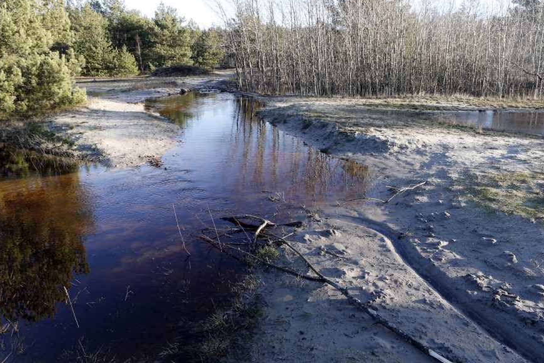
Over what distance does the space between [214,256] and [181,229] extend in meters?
1.41

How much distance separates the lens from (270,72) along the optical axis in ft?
105

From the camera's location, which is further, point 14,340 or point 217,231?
point 217,231

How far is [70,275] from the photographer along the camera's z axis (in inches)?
221

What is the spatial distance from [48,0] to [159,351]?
65.9 ft

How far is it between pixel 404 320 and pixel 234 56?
3369 cm

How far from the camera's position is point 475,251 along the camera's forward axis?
5435 millimetres

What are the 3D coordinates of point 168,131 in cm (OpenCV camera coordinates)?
(-506, -246, 1691)

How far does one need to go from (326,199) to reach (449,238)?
303 centimetres

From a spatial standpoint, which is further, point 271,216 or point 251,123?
point 251,123

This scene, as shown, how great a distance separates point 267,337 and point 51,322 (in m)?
2.84

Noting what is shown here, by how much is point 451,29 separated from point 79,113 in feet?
94.6

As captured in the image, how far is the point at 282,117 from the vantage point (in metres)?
19.5

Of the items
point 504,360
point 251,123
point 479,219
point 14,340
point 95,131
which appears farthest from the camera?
point 251,123

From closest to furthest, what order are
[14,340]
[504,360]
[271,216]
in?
[504,360] → [14,340] → [271,216]

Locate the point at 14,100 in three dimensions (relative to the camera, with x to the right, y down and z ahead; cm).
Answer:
(-1188, -373, 1587)

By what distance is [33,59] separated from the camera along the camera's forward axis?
1573 centimetres

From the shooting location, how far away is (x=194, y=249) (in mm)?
6250

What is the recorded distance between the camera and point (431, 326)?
399 cm

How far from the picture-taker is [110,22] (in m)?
62.9

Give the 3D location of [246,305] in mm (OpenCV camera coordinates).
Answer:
(-336, 1632, 4601)

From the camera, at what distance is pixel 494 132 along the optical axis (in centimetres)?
1407
